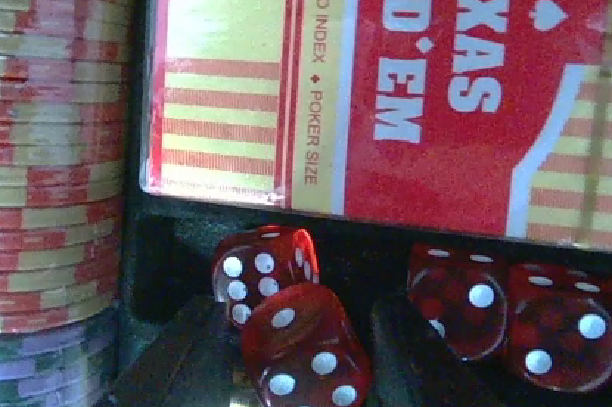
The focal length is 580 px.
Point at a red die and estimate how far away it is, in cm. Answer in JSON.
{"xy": [307, 363], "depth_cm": 8.5}
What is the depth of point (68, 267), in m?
0.096
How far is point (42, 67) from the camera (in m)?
0.089
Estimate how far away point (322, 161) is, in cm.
9.0
